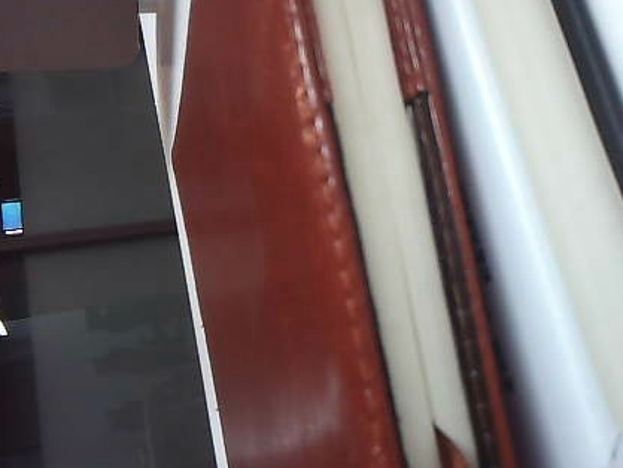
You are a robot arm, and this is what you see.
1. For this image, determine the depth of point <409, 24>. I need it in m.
Around 0.102m
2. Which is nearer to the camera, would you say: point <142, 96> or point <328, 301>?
Point <328, 301>
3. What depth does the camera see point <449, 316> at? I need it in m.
Around 0.089m
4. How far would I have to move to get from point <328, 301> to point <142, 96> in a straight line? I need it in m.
Around 3.358m
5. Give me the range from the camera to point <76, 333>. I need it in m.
Around 2.839m
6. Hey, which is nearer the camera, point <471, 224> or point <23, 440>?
Point <471, 224>
